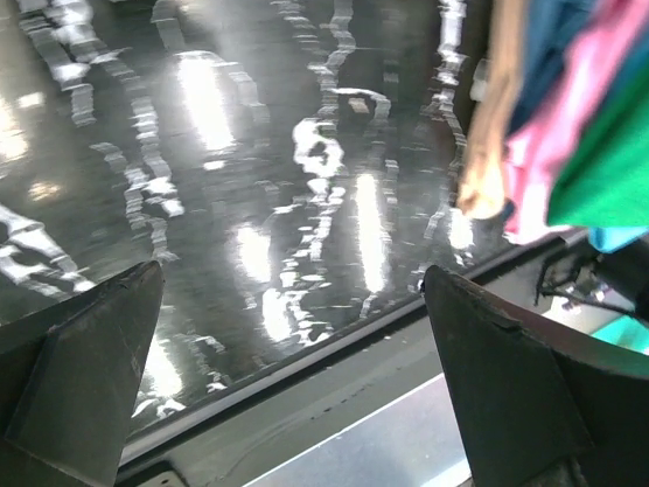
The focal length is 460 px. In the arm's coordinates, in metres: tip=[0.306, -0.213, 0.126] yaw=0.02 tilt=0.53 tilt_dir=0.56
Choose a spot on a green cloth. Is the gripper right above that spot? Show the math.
Green cloth: pixel (614, 182)
Where the gripper would land: (197, 133)
Offset right in the image ≈ 0.199 m
Offset up in the image ≈ -0.023 m
Image right, in the arm's axes = (cos(yaw), sin(yaw)) = (cos(0.02), sin(0.02)) = (1.000, 0.020)
Image up, in the arm's axes = (-sin(yaw), cos(yaw)) = (-0.020, 1.000)
Move = offset right × image right + offset up × image up = 0.199 × (1.000, 0.020) + (-0.023) × (-0.020, 1.000) = (0.199, -0.019) m
Goal = tip + move = (0.306, -0.213) + (0.199, -0.019) = (0.505, -0.232) m
Length of the move = √(0.199² + (-0.019)²) = 0.200 m
Lined up (within 0.02 m)? 0.200 ≥ 0.02, so no
